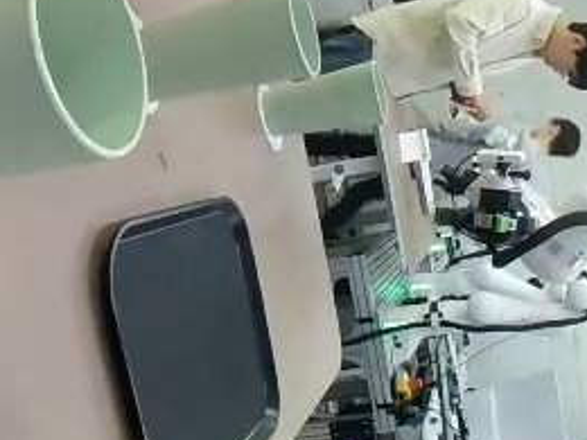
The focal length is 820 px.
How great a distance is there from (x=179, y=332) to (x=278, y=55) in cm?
25.2

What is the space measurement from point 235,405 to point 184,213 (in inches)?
8.23

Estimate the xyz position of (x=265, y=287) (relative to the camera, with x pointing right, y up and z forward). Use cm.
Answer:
(-3.3, -8.0, 96.9)

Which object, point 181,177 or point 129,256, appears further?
point 181,177

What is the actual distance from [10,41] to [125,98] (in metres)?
0.080

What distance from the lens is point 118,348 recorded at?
582 millimetres

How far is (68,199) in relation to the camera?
57.2 cm

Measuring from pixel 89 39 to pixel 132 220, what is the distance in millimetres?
317

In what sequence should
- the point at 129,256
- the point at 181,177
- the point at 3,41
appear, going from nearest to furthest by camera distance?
the point at 3,41
the point at 129,256
the point at 181,177

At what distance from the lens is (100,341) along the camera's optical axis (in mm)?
578

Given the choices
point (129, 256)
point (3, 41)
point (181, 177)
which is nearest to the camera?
point (3, 41)

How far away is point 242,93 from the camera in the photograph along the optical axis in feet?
3.334

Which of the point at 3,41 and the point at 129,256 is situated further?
the point at 129,256

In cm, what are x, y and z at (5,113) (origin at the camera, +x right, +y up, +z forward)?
(-10.0, 3.9, 27.4)

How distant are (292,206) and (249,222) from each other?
20.4cm

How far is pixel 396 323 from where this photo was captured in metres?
2.776

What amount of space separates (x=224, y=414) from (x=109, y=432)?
21.9 cm

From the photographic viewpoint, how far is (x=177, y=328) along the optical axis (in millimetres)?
707

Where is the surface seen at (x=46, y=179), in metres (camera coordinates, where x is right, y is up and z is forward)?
(-0.169, 0.031, 0.548)

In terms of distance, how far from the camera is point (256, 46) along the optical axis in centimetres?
65.5

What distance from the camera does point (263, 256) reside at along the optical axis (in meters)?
0.991

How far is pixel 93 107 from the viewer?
1.113ft
